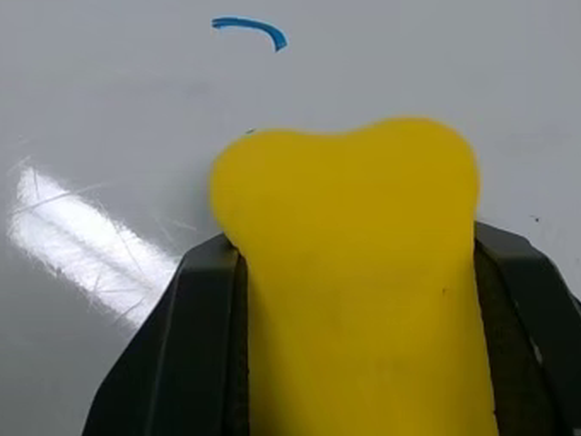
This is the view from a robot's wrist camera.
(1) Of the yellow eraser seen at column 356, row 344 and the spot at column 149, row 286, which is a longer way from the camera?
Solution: The spot at column 149, row 286
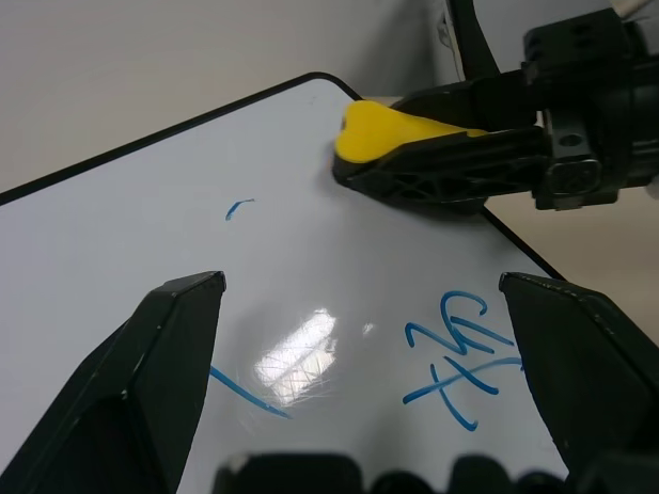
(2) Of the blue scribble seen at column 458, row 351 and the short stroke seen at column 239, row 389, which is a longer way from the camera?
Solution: The blue scribble
